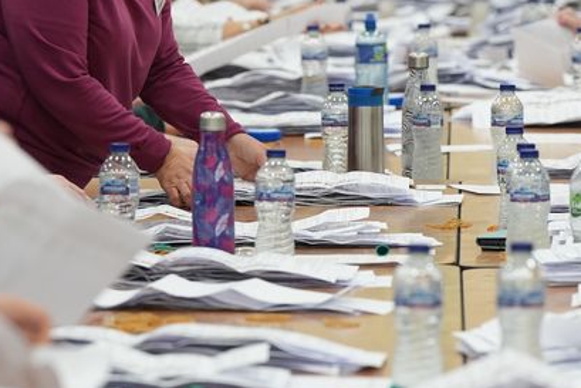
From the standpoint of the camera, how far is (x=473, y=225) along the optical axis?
22.9ft

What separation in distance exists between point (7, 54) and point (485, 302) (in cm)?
200

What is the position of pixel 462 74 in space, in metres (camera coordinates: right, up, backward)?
(0.49, 0.34, -10.90)

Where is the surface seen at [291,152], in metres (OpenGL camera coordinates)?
(0.00, 0.09, -8.55)

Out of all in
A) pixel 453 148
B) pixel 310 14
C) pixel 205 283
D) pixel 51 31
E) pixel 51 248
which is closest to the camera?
pixel 51 248

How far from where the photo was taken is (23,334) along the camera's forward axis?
4226 millimetres

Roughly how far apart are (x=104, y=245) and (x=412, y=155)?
11.1 feet

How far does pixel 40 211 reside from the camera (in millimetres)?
4466

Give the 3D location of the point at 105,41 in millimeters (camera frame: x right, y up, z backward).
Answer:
(-369, 304, -7614)

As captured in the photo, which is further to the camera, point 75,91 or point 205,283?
point 75,91

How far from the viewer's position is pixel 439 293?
5.03 m

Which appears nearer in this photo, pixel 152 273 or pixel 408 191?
pixel 152 273

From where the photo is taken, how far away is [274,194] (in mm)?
6619

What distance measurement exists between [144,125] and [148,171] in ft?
0.57

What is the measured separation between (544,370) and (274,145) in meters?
4.24

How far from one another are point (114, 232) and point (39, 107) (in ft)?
10.0

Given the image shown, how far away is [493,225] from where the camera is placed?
22.9 ft

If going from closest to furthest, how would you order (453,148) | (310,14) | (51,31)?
1. (51,31)
2. (453,148)
3. (310,14)

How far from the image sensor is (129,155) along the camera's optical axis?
753cm

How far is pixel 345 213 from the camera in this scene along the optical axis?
22.9ft

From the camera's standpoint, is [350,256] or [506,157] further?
[506,157]

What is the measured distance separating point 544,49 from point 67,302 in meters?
5.86

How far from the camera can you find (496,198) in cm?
754
